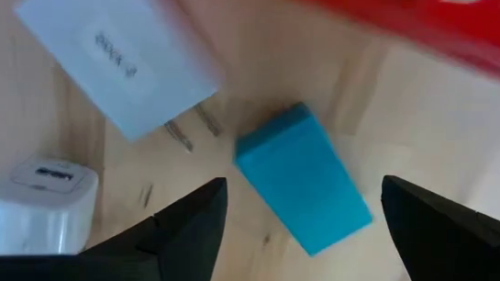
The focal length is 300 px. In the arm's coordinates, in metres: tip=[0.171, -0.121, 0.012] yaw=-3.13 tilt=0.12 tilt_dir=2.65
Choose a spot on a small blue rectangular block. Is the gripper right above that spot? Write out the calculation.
Small blue rectangular block: at (287, 161)
Spot straight below the gripper: (306, 176)
Offset right in the image ≈ -0.008 m
Offset up in the image ≈ 0.007 m
Image right, in the arm's axes = (cos(yaw), sin(yaw)) = (cos(-3.13), sin(-3.13)) = (-1.000, -0.012)
Image up, in the arm's axes = (-sin(yaw), cos(yaw)) = (0.012, -1.000)
Move = offset right × image right + offset up × image up = -0.008 × (-1.000, -0.012) + 0.007 × (0.012, -1.000) = (0.008, -0.007) m
Target = tip + move = (0.171, -0.121) + (0.008, -0.007) = (0.179, -0.128) m
Length of the move = √(0.008² + (-0.007)²) = 0.011 m
Lined up (within 0.02 m)? 0.011 < 0.02, so yes
